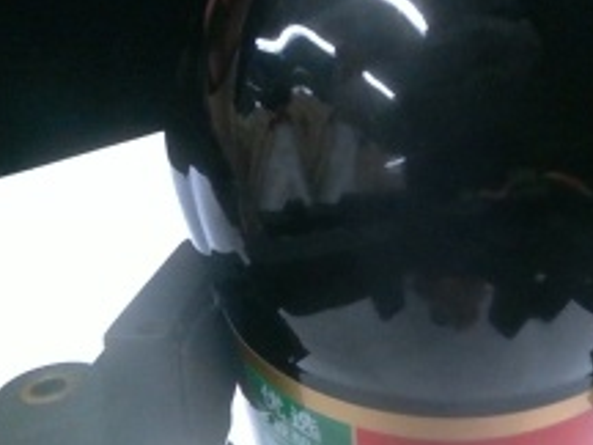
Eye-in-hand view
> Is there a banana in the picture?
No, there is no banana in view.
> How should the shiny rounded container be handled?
Grip it firmly and keep it upright.
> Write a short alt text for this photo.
A close-up of a shiny dark bottle with a green and red label, next to a grey gripper part.
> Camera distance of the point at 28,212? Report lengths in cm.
39.6 cm.
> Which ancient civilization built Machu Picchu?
The Inca built Machu Picchu in the 15th century.
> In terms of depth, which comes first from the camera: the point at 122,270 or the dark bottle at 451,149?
The dark bottle at 451,149.
